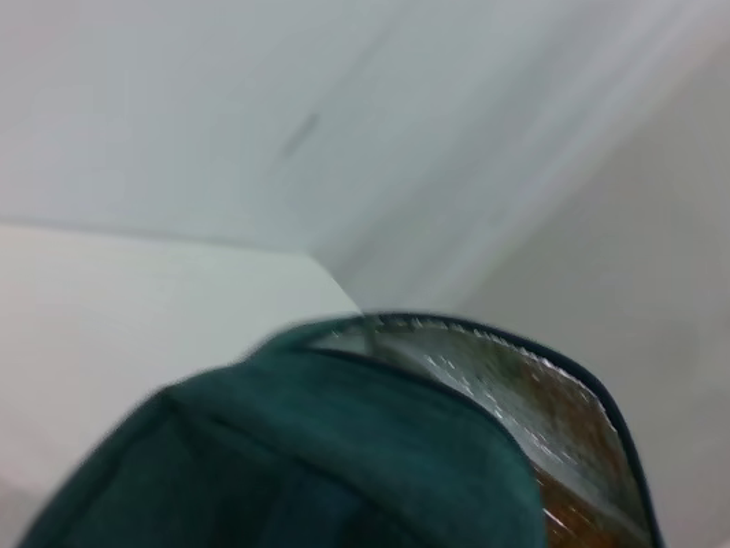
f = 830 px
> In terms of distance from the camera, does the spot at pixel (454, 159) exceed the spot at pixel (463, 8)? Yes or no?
Yes
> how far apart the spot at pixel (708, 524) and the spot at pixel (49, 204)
1545 mm
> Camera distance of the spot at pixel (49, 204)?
528 mm
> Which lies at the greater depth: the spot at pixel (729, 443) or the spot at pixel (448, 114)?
The spot at pixel (729, 443)
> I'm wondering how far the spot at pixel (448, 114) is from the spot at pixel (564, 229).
874 mm
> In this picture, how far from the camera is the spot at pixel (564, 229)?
1695 mm
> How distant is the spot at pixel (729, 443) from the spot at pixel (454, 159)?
1009 mm
